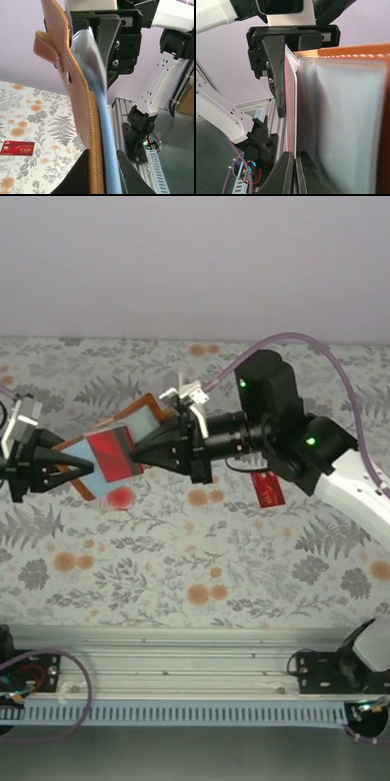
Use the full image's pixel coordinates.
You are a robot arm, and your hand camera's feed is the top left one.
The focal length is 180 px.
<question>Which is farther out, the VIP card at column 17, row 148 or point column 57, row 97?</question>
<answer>point column 57, row 97</answer>
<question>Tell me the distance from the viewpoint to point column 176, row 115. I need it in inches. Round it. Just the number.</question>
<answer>36</answer>
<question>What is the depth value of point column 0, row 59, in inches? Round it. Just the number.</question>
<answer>33</answer>
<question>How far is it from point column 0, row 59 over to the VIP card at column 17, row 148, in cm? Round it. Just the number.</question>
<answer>51</answer>
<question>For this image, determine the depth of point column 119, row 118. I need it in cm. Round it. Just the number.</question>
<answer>76</answer>
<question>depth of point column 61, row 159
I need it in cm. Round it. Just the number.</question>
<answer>51</answer>
